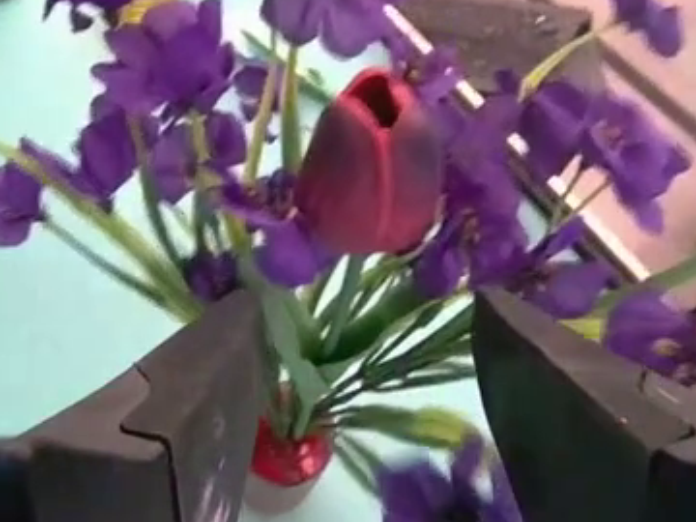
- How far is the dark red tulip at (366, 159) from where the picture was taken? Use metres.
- 0.132 metres from the camera.
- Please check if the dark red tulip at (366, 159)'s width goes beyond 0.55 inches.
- Yes
